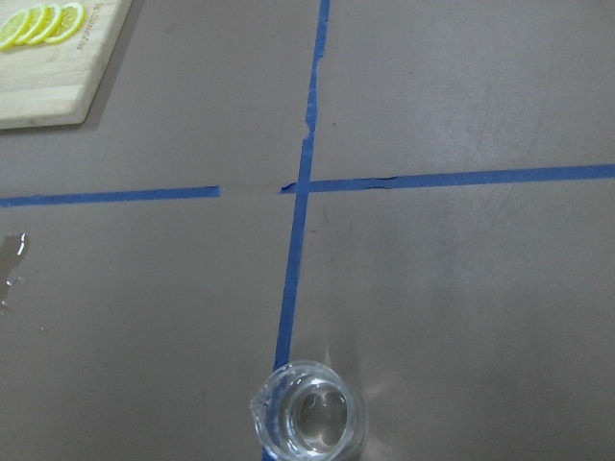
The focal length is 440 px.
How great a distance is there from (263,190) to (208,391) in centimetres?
15.4

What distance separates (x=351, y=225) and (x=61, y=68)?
36.0 centimetres

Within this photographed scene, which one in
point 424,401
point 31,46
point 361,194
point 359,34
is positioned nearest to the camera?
point 424,401

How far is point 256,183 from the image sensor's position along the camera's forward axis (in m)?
0.358

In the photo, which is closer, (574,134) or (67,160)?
(574,134)

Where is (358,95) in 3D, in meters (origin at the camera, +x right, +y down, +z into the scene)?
(0.042, -0.111, 0.369)

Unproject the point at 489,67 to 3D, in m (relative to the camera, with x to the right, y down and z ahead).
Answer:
(0.141, -0.126, 0.347)

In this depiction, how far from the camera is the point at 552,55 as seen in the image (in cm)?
33.7

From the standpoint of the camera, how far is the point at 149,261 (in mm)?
354

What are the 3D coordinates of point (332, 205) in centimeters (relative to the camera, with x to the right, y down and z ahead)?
(1.8, -1.8, 33.2)

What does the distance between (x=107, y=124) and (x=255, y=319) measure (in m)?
0.261

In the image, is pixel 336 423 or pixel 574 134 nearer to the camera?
pixel 336 423

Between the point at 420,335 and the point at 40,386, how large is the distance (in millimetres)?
281

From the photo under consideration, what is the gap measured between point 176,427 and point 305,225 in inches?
6.43

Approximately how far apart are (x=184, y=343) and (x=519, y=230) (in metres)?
0.241

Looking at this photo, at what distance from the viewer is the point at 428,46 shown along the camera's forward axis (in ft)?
1.218

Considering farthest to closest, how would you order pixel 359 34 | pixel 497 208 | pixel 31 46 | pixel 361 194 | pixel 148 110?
pixel 31 46 > pixel 148 110 > pixel 359 34 > pixel 361 194 > pixel 497 208

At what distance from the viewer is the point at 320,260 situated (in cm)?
31.6

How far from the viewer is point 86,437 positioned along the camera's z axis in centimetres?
30.6

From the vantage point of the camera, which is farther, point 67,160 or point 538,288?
point 67,160

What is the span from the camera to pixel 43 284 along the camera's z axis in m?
0.372

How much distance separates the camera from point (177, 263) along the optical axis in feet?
1.136

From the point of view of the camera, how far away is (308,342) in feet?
0.965
